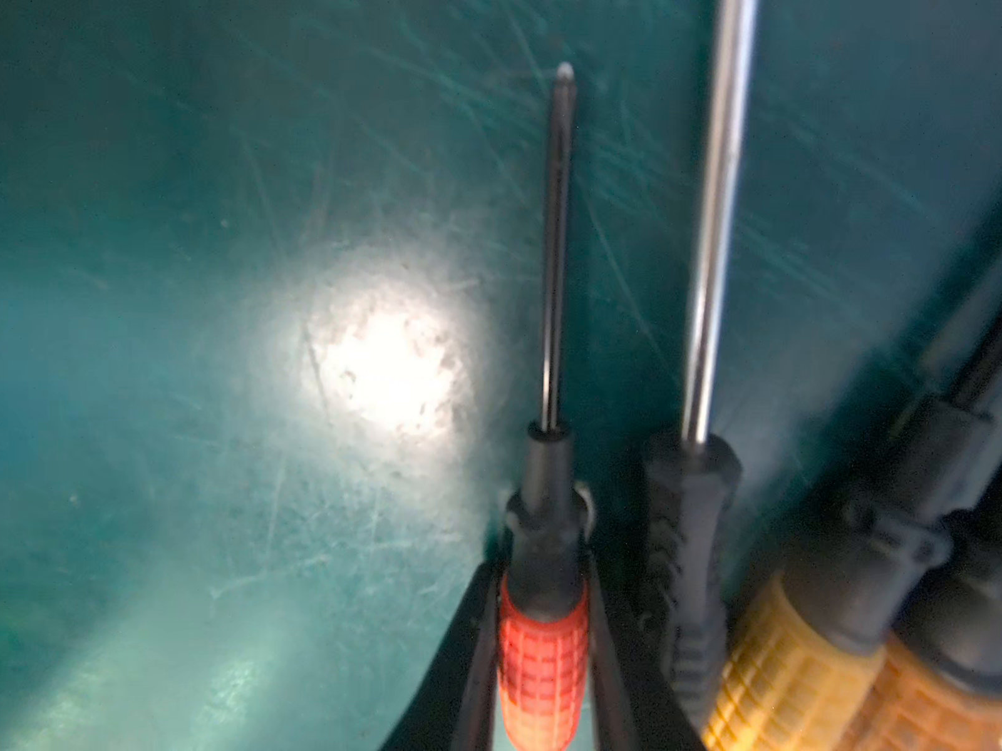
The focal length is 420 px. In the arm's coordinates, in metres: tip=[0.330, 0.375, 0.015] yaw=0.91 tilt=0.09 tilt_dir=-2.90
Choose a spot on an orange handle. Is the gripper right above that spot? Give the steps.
Orange handle: pixel (543, 650)
Where the gripper would land: (549, 608)
Offset right in the image ≈ 0.000 m
Offset up in the image ≈ 0.009 m, after correcting for the viewing angle (in raw pixels, the point is below the landing spot)
Image right, in the arm's axes = (cos(yaw), sin(yaw)) = (cos(0.91), sin(0.91)) = (0.614, 0.790)
Image up, in the arm's axes = (-sin(yaw), cos(yaw)) = (-0.790, 0.614)
Move = offset right * image right + offset up * image up = 0.000 * (0.614, 0.790) + 0.009 * (-0.790, 0.614) = (-0.007, 0.006) m
New position = tip + move = (0.330, 0.375) + (-0.007, 0.006) = (0.323, 0.381) m
Distance to move = sqrt((-0.007)^2 + 0.006^2) = 0.009 m
Lined up (within 0.02 m)? 0.009 < 0.02, so yes
